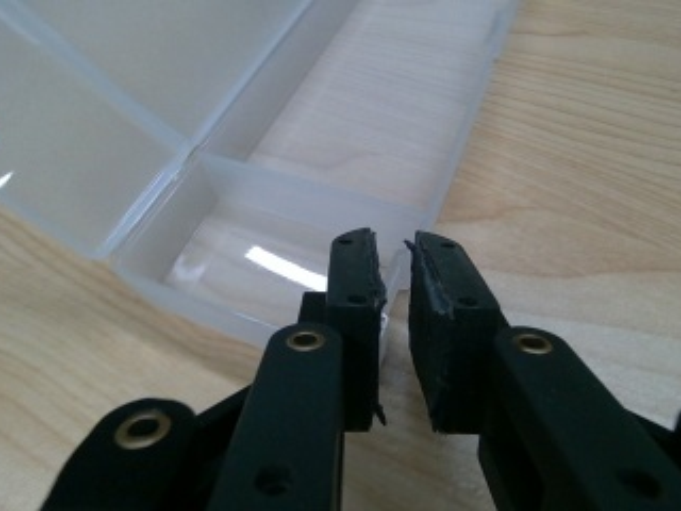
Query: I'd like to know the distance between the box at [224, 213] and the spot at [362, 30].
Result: 10.5 cm.
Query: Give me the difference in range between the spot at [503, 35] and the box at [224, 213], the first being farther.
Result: 3.8 cm.
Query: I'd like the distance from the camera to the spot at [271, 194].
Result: 14.5 cm.
